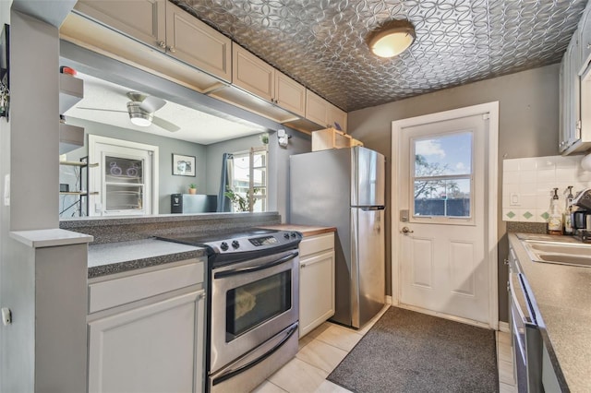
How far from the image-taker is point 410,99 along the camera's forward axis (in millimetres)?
2893

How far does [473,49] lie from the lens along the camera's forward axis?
1988 mm

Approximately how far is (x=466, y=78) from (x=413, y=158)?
0.86 meters

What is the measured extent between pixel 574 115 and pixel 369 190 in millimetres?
1441

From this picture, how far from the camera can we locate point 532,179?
7.39ft

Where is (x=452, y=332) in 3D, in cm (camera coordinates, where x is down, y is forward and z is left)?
(121, 232, -139)

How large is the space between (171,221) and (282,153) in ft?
4.36

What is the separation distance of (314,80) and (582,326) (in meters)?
2.40

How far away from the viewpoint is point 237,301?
60.3 inches

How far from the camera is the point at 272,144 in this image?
2.76 m

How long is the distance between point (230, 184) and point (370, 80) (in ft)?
10.1

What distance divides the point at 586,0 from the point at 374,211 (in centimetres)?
190

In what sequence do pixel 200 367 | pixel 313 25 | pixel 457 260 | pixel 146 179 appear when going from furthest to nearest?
pixel 146 179, pixel 457 260, pixel 313 25, pixel 200 367

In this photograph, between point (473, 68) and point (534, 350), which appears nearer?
point (534, 350)

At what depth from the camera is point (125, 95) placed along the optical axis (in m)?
2.85

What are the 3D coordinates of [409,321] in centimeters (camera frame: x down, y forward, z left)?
(121, 254, -110)

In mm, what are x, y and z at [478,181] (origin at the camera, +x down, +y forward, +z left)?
(-146, 2504, -1752)

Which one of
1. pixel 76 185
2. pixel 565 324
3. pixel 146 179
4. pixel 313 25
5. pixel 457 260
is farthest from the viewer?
pixel 146 179

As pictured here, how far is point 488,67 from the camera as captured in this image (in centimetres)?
227

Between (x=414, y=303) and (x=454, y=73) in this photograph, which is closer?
(x=454, y=73)

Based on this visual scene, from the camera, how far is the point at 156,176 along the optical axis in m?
4.48

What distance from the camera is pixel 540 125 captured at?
224cm

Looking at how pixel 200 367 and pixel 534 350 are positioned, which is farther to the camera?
pixel 200 367
